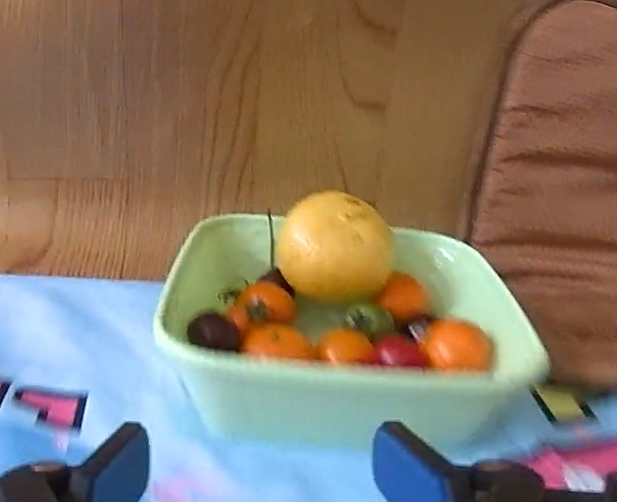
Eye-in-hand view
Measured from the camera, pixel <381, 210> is 46.2 centimetres away.
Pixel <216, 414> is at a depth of 26.2 centimetres.
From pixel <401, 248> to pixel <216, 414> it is 18.3 centimetres.
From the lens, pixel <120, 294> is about 37.8 centimetres away.
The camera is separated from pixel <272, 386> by 24.0 centimetres.
